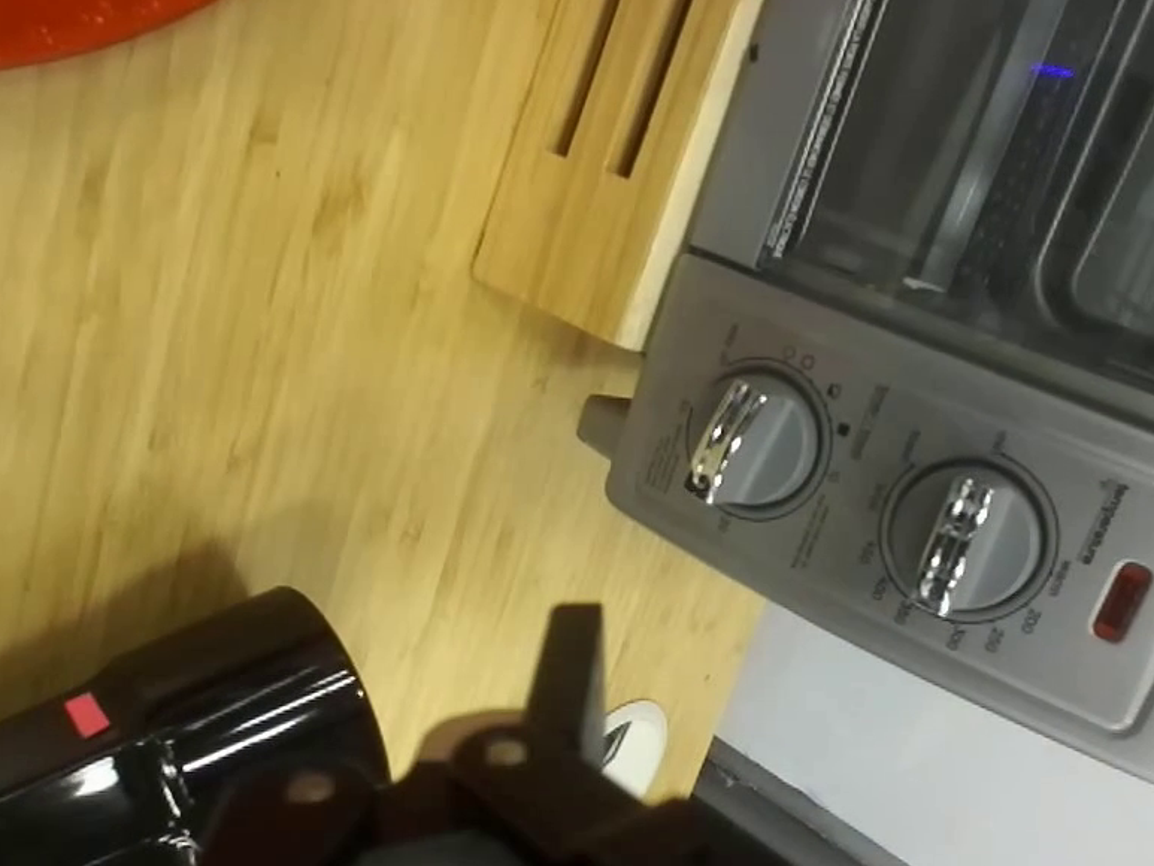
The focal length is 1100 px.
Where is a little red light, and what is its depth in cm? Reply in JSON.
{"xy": [1120, 600], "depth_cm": 26.8}
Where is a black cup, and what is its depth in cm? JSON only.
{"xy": [70, 805], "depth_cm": 26.7}
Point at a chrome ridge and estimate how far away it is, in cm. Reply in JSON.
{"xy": [953, 548], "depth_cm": 26.7}
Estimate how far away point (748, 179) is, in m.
0.30
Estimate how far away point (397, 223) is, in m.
0.32
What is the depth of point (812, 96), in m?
0.29
